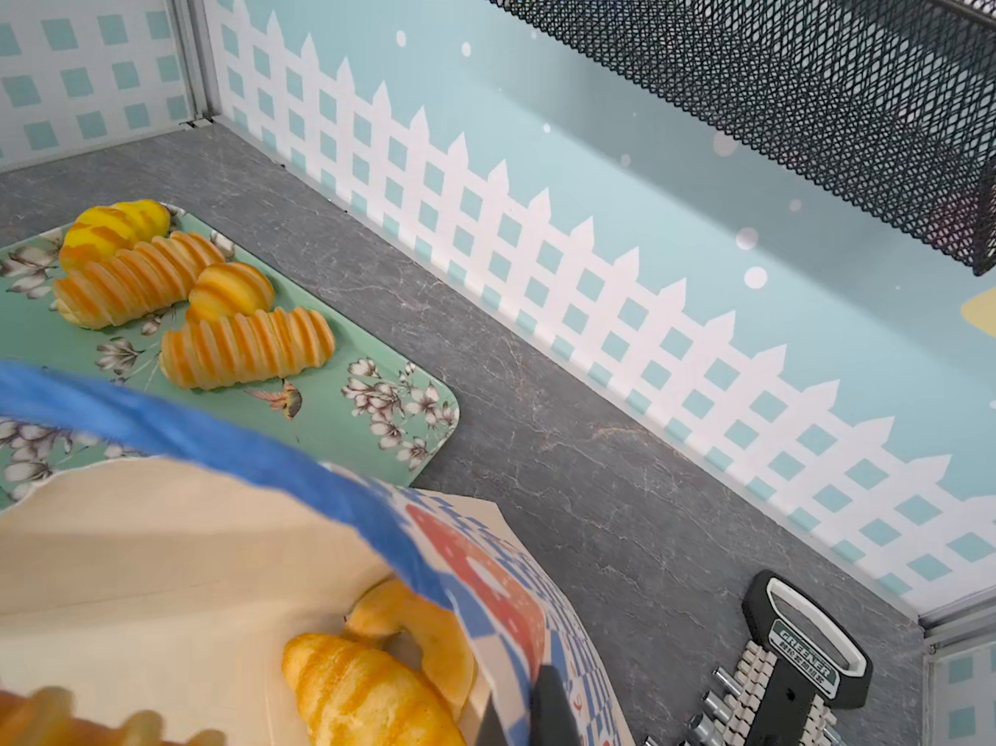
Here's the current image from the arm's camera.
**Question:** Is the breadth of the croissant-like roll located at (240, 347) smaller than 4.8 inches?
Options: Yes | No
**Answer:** Yes

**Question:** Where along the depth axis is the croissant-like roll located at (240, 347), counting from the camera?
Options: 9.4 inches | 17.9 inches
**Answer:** 17.9 inches

